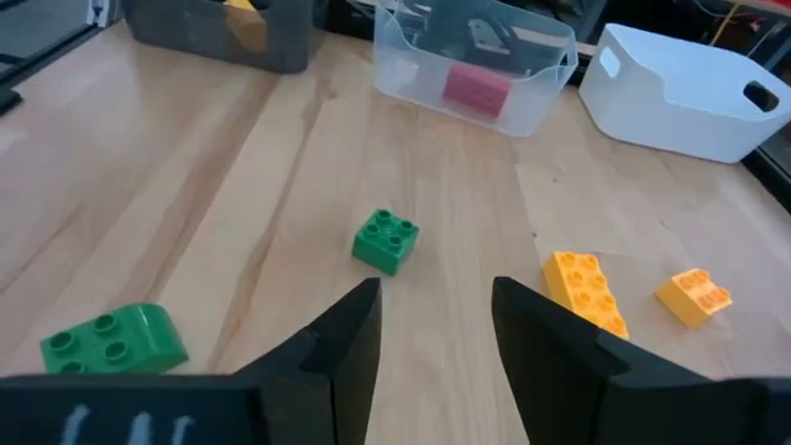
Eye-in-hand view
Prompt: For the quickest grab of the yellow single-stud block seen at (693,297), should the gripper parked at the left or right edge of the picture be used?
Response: Right.

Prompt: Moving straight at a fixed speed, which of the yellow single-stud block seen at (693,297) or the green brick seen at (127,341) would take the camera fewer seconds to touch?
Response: The green brick.

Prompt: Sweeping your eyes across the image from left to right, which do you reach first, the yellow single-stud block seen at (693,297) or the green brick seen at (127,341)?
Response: The green brick.

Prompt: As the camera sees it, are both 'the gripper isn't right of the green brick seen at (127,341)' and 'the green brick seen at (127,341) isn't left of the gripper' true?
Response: No.

